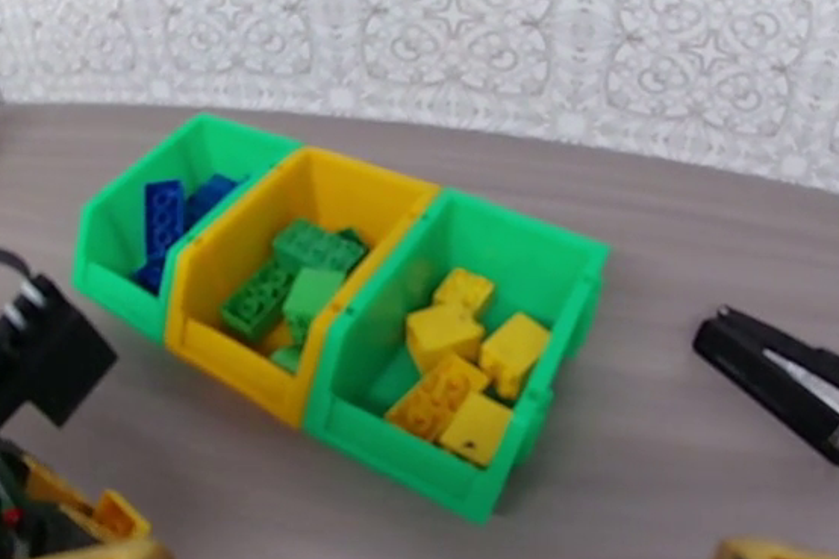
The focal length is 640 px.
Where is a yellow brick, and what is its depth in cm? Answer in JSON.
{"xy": [512, 350], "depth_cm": 39.1}
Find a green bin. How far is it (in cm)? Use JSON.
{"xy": [545, 271], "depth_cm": 42.0}
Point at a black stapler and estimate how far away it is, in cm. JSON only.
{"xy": [820, 393], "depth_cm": 36.5}
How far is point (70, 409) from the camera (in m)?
0.210
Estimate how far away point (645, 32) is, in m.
0.534
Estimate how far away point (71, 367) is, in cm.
20.6
